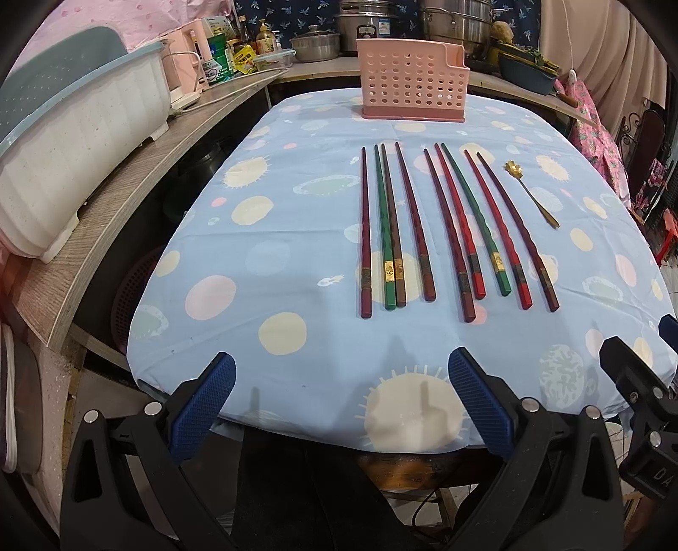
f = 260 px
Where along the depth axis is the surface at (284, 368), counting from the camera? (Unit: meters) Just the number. 0.164
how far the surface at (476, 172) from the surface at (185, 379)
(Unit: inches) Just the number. 14.5
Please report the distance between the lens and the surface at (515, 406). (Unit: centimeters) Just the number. 6.2
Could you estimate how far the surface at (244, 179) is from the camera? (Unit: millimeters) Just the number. 308
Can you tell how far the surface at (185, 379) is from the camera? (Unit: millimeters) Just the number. 161
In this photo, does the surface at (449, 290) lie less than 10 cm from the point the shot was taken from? No
